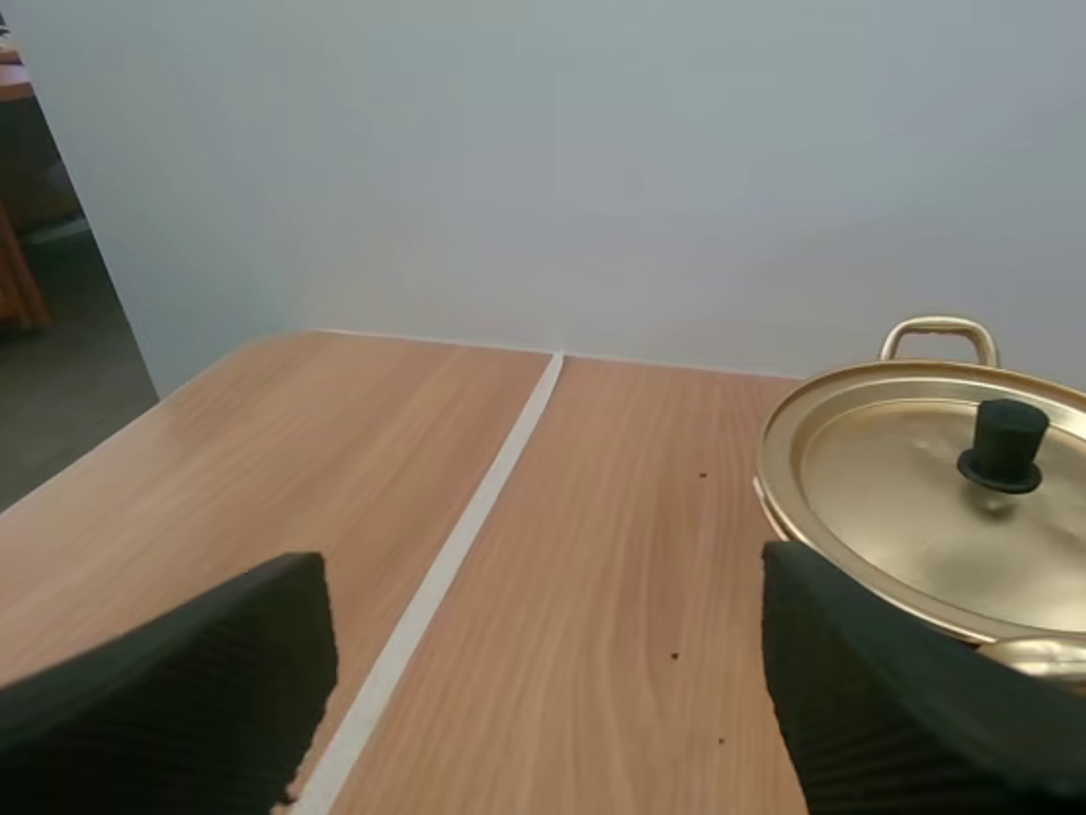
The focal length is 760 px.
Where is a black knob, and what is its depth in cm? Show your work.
Pixel: (1010, 427)
Endpoints: (993, 489), (1021, 404)
Size in pixels = sqrt((1021 - 993)^2 + (489 - 404)^2) = 89 px
True size ≈ 3.1 cm
Depth = focal length * true size / size in pixels = 760 * 3.1 / 89 = 26.5 cm
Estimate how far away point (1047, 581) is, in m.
0.231
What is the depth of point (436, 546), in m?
0.347
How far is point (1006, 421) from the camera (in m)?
0.255
